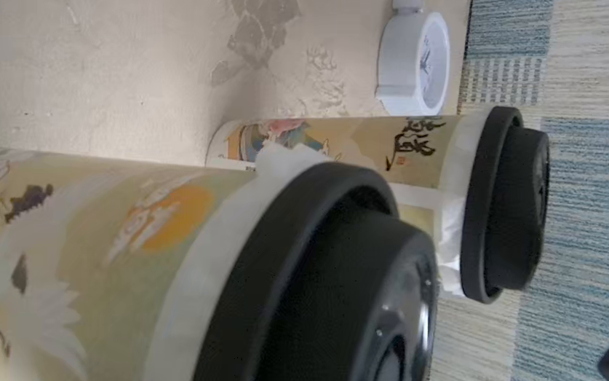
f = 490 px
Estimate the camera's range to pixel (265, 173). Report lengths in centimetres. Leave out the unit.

9.7

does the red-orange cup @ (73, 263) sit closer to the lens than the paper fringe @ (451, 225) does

Yep

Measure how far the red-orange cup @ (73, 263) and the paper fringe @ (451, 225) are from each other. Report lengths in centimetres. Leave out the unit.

17.4

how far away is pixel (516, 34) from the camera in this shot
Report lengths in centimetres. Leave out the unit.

78.8

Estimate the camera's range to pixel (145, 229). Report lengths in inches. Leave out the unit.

3.7

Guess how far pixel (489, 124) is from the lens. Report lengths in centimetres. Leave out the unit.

23.7

